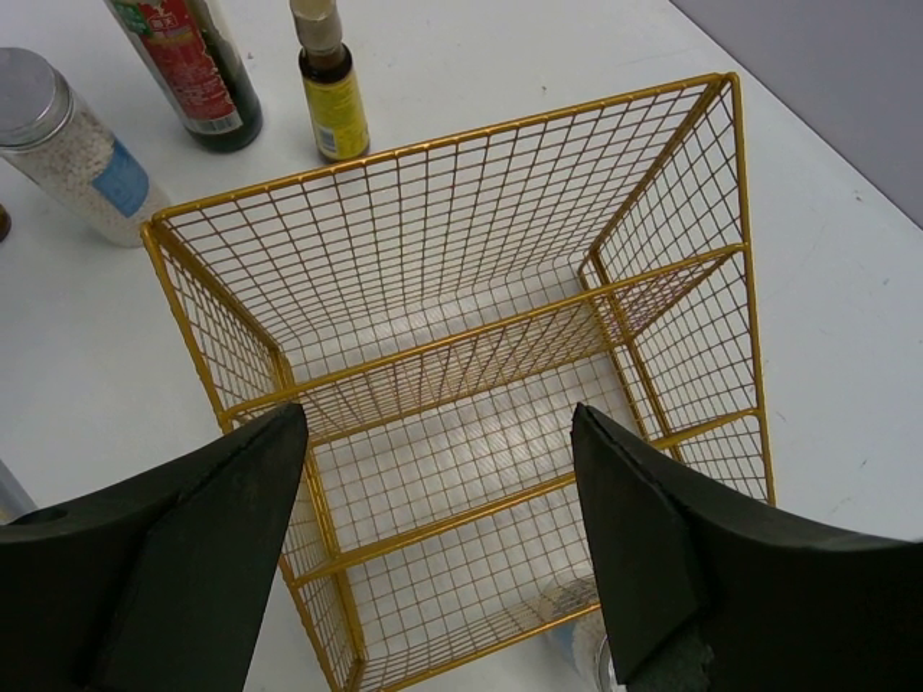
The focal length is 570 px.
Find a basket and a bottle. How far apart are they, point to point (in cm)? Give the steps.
Basket: pixel (447, 426), depth ≈ 43.4 cm
Bottle: pixel (180, 36), depth ≈ 35.6 cm
Gap across the image ≈ 30.8 cm
Depth gap = 43.4 − 35.6 = 7.8 cm
Straight-line distance = √(gap across the image² + depth gap²) = √(30.8² + 7.8²) = 31.8 cm
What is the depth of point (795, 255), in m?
0.493
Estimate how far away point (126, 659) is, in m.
0.072
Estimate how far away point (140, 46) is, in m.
0.362
